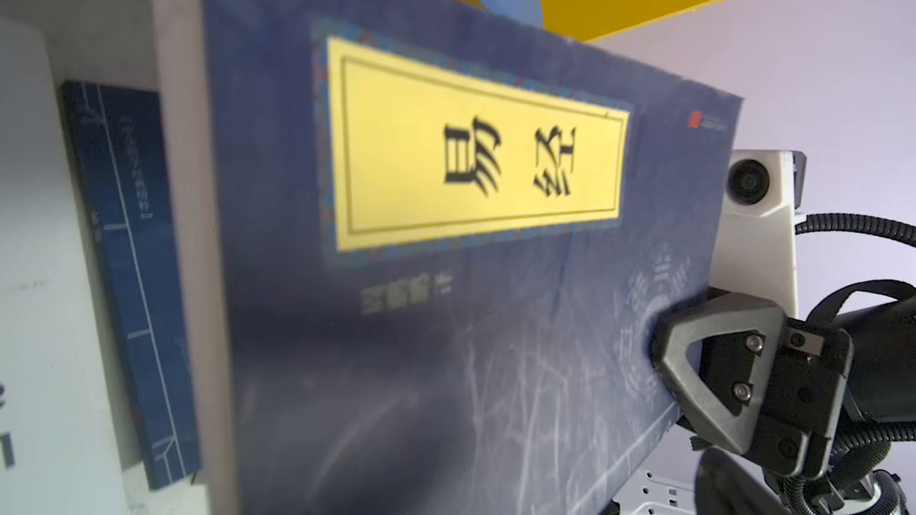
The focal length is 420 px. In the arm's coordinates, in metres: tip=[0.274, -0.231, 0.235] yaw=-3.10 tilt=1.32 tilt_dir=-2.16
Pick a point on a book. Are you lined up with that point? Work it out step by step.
Book: at (115, 130)
Going straight down, the gripper lands at: (42, 465)
Offset right in the picture ≈ -0.015 m (measured parallel to the ground, though from here the point appears right of the landing spot)
Offset up in the picture ≈ 0.141 m
Picture right, in the arm's axes = (cos(yaw), sin(yaw)) = (cos(-3.10), sin(-3.10)) = (-0.999, -0.042)
Picture up, in the arm's axes = (-sin(yaw), cos(yaw)) = (0.042, -0.999)
Move = offset right × picture right + offset up × picture up = -0.015 × (-0.999, -0.042) + 0.141 × (0.042, -0.999) = (0.021, -0.140) m
New position = tip + move = (0.274, -0.231) + (0.021, -0.140) = (0.295, -0.371) m
Length of the move = √(0.021² + (-0.140)²) = 0.142 m
Lined up (within 0.02 m)? 0.142 ≥ 0.02, so no
